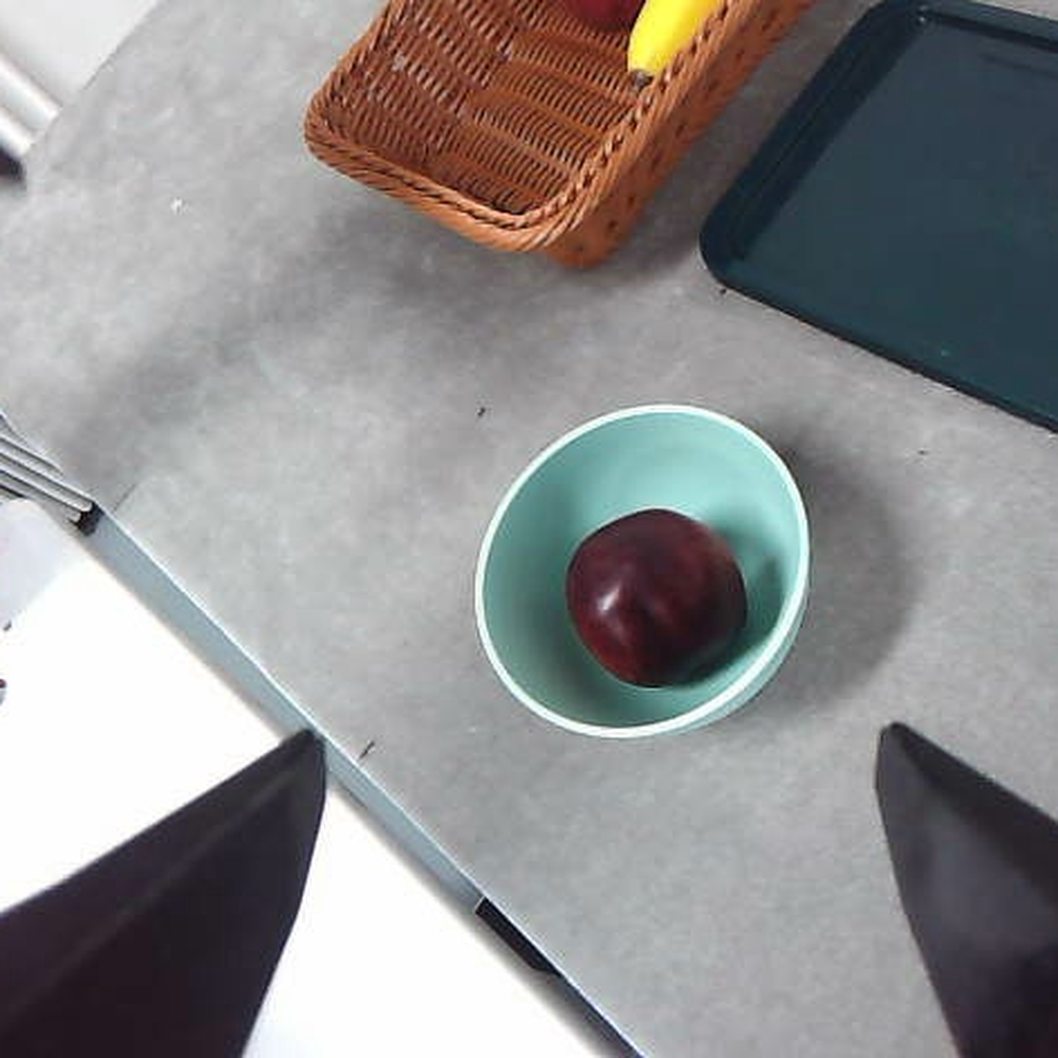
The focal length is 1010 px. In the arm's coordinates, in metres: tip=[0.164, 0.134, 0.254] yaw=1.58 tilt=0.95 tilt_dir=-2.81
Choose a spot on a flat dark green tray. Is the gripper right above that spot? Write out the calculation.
Flat dark green tray: pixel (1032, 231)
Where the gripper would land: (911, 958)
Error right in the picture ~ 0.083 m
Error up in the picture ~ 0.252 m
Picture right, in the arm's axes = (cos(yaw), sin(yaw)) = (cos(1.58), sin(1.58)) = (-0.009, 1.000)
Picture up, in the arm's axes = (-sin(yaw), cos(yaw)) = (-1.000, -0.009)
Move = error right * picture right + error up * picture up = 0.083 * (-0.009, 1.000) + 0.252 * (-1.000, -0.009) = (-0.253, 0.081) m
Target = tip + move = (0.164, 0.134) + (-0.253, 0.081) = (-0.089, 0.215) m
Distance to move = sqrt((-0.253)**2 + 0.081**2) = 0.266 m
Lined up (within 0.02 m)? 0.266 >= 0.02, so no
